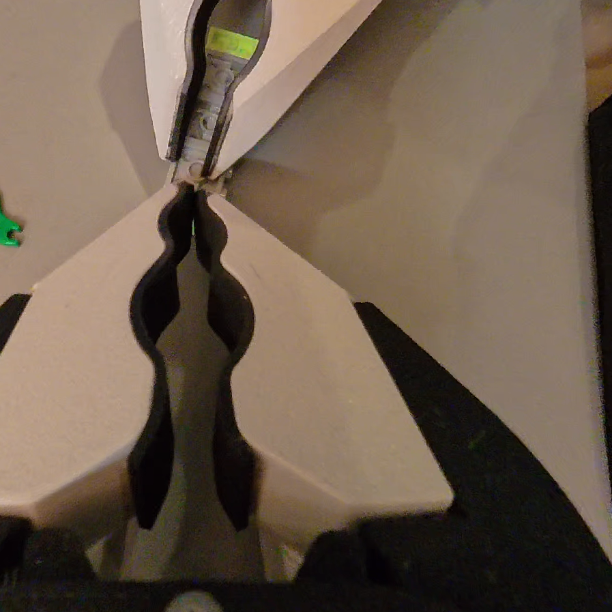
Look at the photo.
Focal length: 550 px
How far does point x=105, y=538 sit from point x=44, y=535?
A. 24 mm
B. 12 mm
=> B
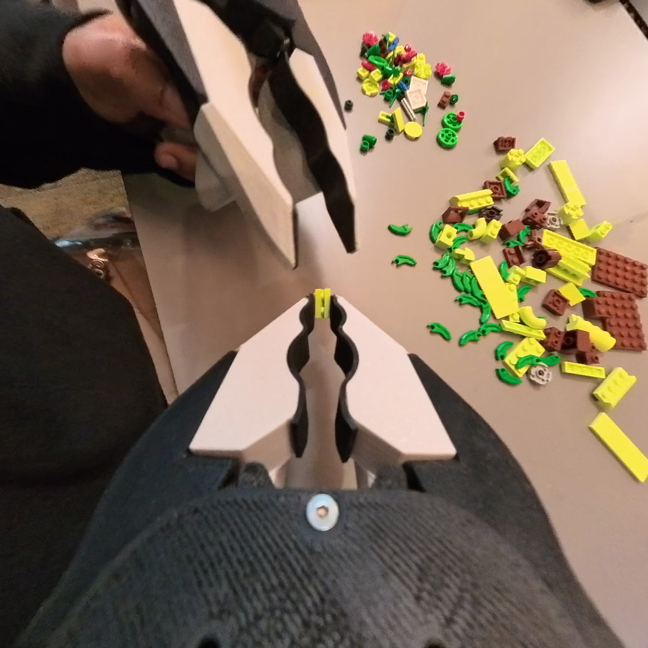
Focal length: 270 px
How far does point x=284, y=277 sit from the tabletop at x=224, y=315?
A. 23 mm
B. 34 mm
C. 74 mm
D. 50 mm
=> D
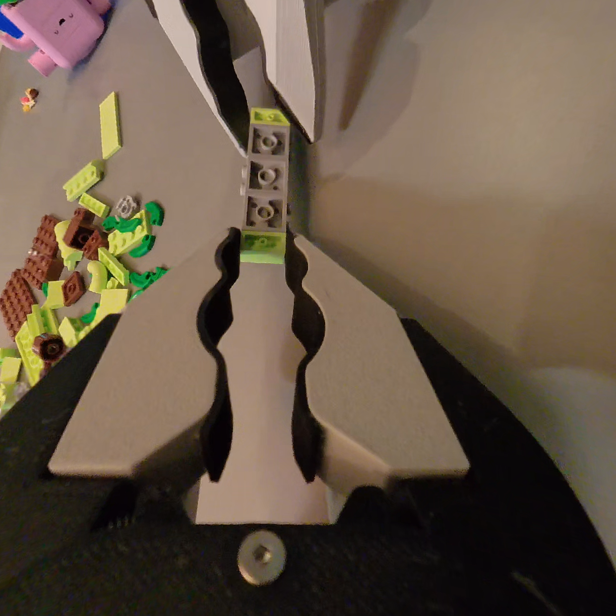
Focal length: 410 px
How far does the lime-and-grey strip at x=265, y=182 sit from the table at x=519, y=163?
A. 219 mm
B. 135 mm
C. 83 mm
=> C
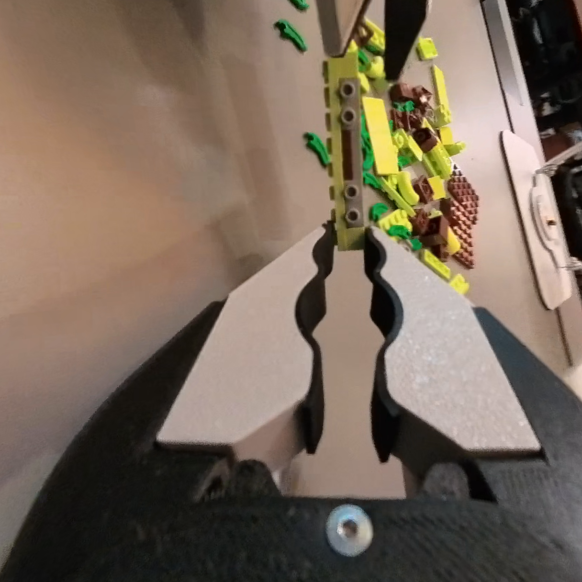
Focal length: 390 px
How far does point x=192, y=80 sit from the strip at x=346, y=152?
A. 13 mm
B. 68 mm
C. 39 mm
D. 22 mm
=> B
